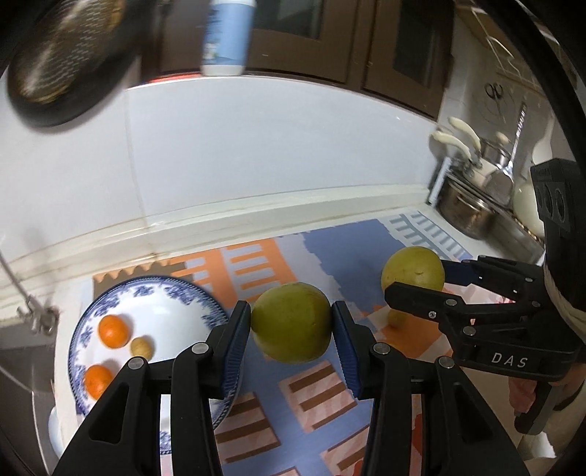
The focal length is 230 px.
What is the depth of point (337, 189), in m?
0.417
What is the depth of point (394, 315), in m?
0.251
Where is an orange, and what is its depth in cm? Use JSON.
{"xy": [112, 329], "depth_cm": 17.1}
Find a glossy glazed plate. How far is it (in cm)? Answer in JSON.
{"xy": [171, 311], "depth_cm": 23.1}
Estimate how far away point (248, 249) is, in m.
0.333
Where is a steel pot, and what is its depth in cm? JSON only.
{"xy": [464, 210], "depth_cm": 46.2}
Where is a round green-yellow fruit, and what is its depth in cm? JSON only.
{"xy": [292, 318], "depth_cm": 9.5}
